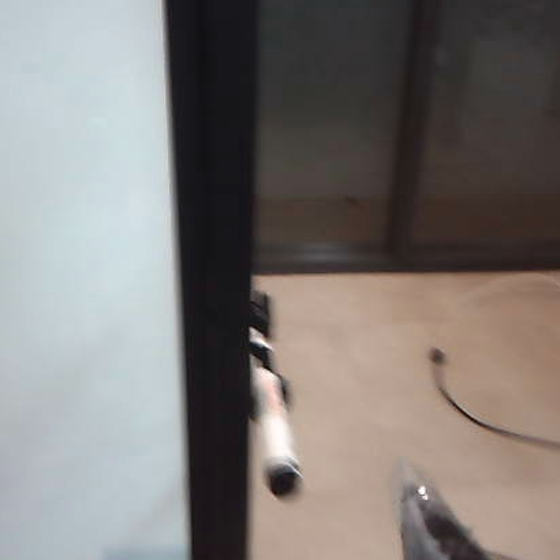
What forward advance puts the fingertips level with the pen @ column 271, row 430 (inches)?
The pen @ column 271, row 430: 6.2 inches.
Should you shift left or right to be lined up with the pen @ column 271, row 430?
Right!
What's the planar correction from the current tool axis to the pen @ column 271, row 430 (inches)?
Move 1.1 inches to the right and 6.0 inches down.
